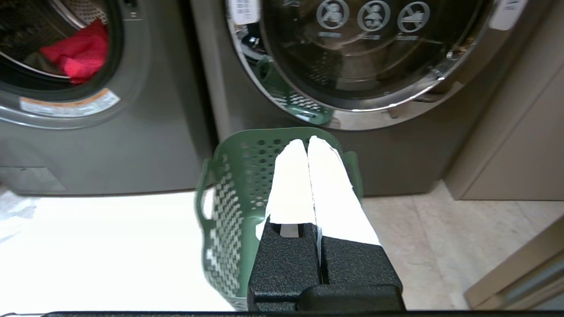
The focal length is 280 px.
Camera-to-spot at x=395, y=141 range?

That's 73.7 cm.

The spot at x=80, y=43 and the spot at x=146, y=205: which is further from the camera?

Farther: the spot at x=146, y=205

Range to the spot at x=17, y=56?

Looks like 73.8 cm.

How far apart, point to point, are the spot at x=80, y=43 and the spot at x=433, y=159?

That's roughly 100.0 cm.

How far from the camera would you say the spot at x=113, y=152 is?

The camera is 76.7 cm from the spot at x=113, y=152.

Check whether the distance from the camera to the spot at x=433, y=159 is below 40 cm. Write 1 for yes and 0 for no.

0

What distance is the spot at x=385, y=158 from the camera at?

Its depth is about 78.1 cm.

